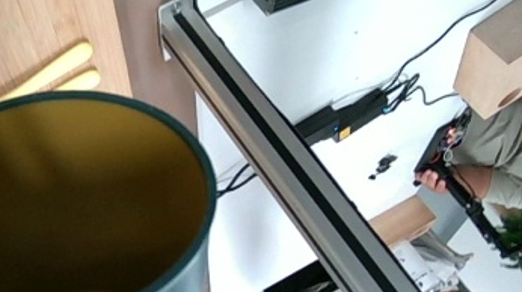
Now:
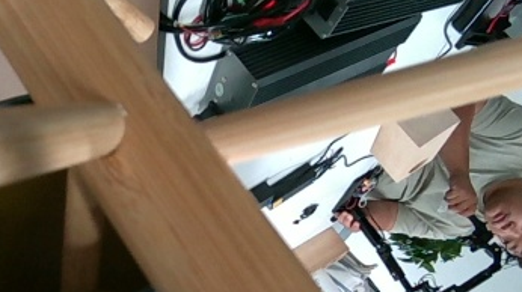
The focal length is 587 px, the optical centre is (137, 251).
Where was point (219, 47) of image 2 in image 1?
out of view
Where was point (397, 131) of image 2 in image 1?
[482, 51]
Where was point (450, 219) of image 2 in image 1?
out of view
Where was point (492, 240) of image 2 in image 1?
out of view
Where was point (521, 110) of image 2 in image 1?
out of view
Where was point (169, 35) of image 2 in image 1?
out of view
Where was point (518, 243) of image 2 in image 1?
out of view
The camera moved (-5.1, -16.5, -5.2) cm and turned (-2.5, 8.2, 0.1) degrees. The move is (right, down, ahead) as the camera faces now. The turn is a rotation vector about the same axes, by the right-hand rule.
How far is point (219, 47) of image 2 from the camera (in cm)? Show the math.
Same point in image 1: out of view, so can't triangulate
Depth by eye ≈ 59.2 cm
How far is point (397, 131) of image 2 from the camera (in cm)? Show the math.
Same point in image 1: (482, 51)
Lens distortion: small
Corrected for the turn = (482, 51) rotated by (2.5, -8.2, -0.1) degrees = (381, 36)
Parallax in y = 36 - 131 = -95 px
Pixels from centre = 36 - 251 = -215 px
Depth = (focal length * move down - pixels from centre * move ahead) / parallax = (587 * (-16.5) - (-215) * (-5.2)) / (-95) = (-9685.5 - 1118) / (-95) = -10803.5 / (-95) = 113.7 cm
